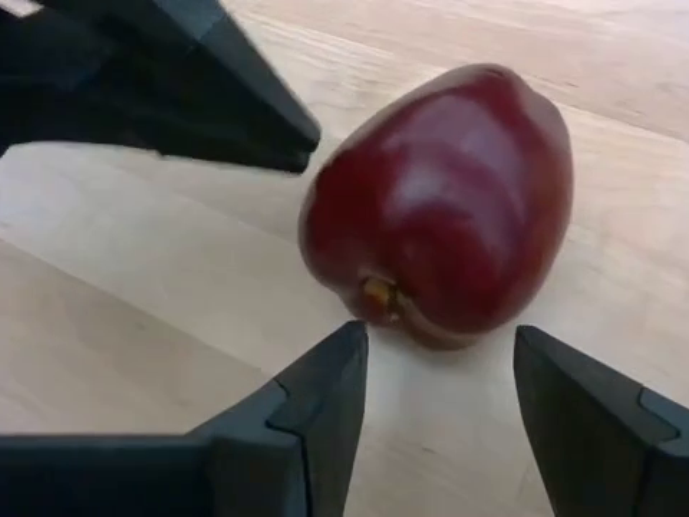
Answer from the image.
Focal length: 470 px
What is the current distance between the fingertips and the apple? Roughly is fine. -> 3 cm from the fingertips.
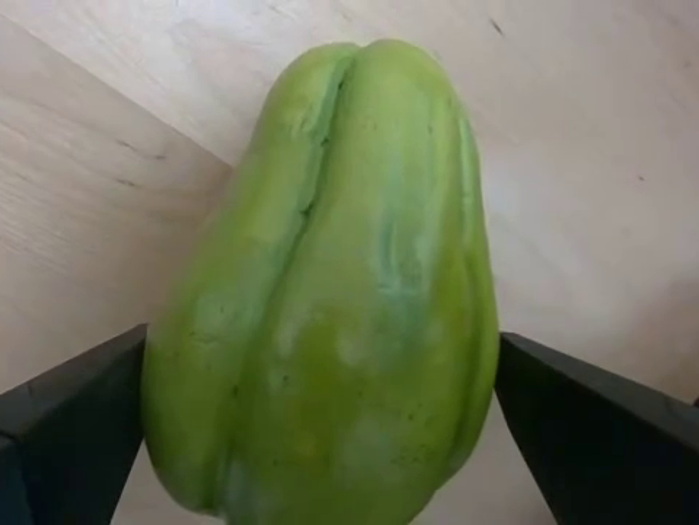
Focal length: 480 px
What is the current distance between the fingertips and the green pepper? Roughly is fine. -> 3 cm from the fingertips.
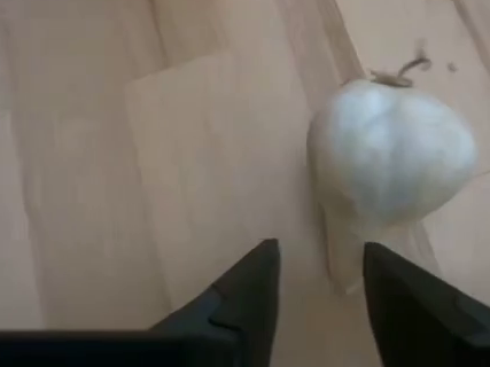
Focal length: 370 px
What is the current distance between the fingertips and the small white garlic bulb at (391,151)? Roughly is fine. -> 3 cm from the fingertips.
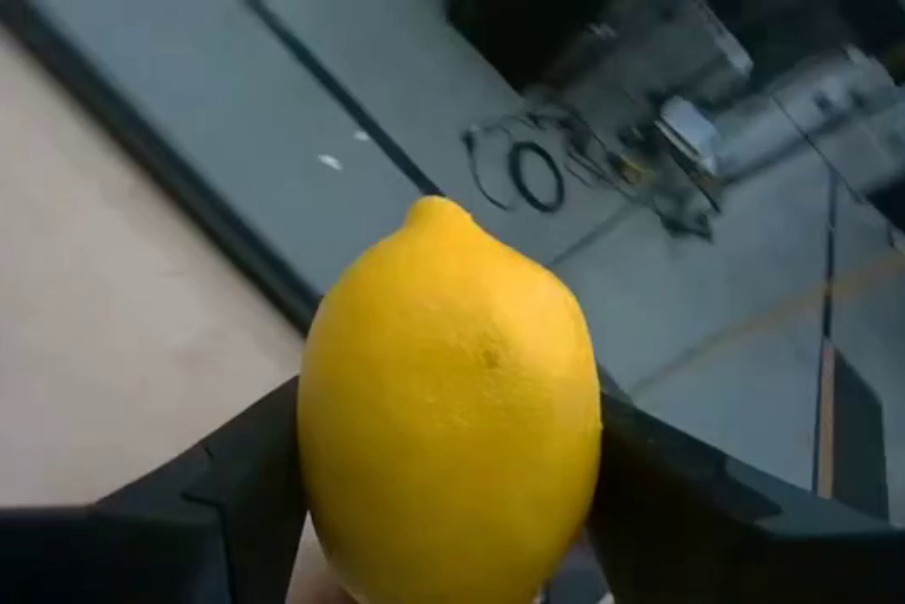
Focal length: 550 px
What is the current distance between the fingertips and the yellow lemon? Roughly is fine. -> 4 cm from the fingertips.
